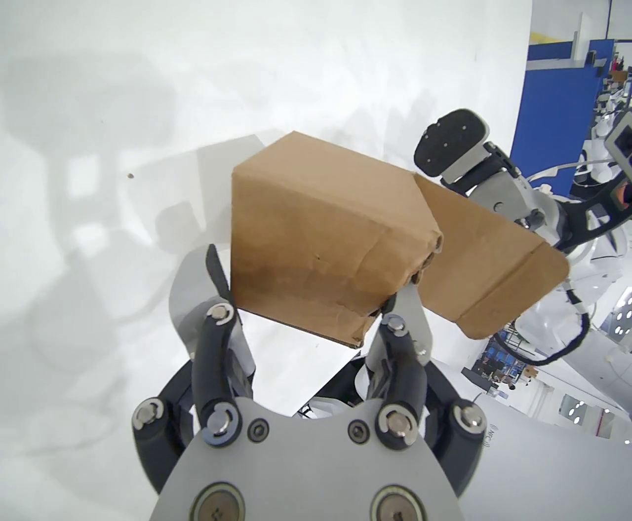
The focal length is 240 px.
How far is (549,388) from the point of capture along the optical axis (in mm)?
5448

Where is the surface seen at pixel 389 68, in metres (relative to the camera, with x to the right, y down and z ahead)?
(0.077, -0.186, 0.213)

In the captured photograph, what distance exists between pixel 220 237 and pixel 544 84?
4.106 feet

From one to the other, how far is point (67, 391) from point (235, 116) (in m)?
0.200

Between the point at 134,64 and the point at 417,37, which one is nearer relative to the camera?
the point at 134,64

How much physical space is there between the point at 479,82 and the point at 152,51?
1.463ft

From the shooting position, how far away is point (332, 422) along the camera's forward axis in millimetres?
60

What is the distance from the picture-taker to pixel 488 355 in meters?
6.493

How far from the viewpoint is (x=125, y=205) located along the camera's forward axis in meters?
0.124

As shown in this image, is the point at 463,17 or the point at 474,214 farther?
the point at 463,17

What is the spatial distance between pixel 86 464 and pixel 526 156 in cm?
141.9

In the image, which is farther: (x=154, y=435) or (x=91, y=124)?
(x=91, y=124)

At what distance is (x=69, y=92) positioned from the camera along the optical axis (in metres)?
0.094

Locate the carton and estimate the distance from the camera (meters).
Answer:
[325,245], 0.095 meters

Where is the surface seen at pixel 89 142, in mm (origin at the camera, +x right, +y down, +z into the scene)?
(-105, -60, 106)

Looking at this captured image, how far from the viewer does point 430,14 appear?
0.727ft

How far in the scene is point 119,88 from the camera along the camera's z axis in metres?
0.105

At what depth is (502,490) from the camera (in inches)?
11.75
